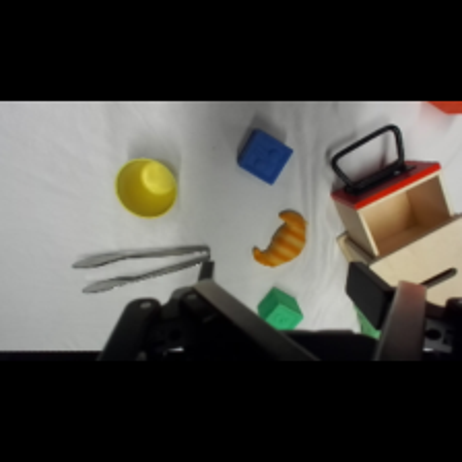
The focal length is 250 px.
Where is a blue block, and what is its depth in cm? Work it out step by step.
Position in the image: (262, 155)
Opposite edges: (246, 145), (281, 167)
Apparent size = sqrt((281 - 246)^2 + (167 - 145)^2) = 41 px
True size: about 5.9 cm
Depth = focal length * true size / apparent size = 250 * 5.9 / 41 = 36.0 cm
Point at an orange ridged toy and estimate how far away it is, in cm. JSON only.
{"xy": [289, 242], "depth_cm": 42.9}
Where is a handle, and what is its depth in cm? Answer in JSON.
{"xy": [399, 166], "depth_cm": 36.8}
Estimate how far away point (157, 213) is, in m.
0.365
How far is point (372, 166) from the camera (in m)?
0.412
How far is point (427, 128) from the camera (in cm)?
39.5
